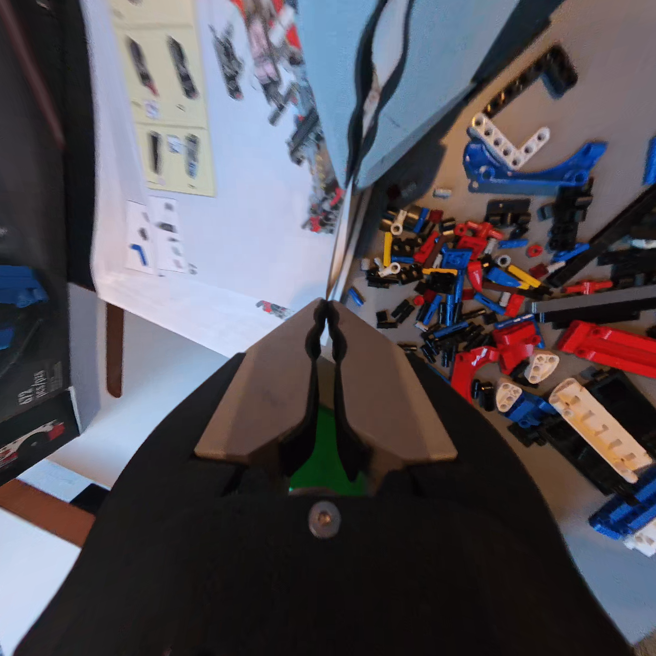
- So is the spot at pixel (35,214) further from the camera than 35 centimetres, would you say?
(a) No
(b) Yes
- (a) No
- Along the viewing direction, how far away is the spot at pixel (185,534)?
(a) 42 centimetres
(b) 10 centimetres
(c) 20 centimetres
(d) 5 centimetres
- (d) 5 centimetres
- Check whether the spot at pixel (167,445) lies at a greater depth than the spot at pixel (575,361).
(a) Yes
(b) No
- (b) No
